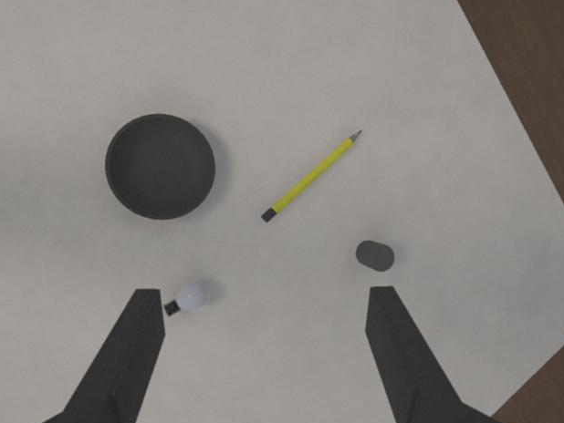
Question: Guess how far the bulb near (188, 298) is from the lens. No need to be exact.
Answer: roughly 0.33m

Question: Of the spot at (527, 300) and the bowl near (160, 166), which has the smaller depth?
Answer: the bowl near (160, 166)

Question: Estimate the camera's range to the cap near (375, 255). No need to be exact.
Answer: roughly 0.36m

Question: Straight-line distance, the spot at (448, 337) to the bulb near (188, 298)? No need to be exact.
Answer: roughly 0.28m

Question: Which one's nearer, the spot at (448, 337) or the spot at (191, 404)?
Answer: the spot at (191, 404)

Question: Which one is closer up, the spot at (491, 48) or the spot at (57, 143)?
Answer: the spot at (57, 143)

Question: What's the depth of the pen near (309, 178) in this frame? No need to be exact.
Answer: roughly 0.36m

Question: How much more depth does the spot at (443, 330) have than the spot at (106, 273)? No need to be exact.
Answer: roughly 0.09m

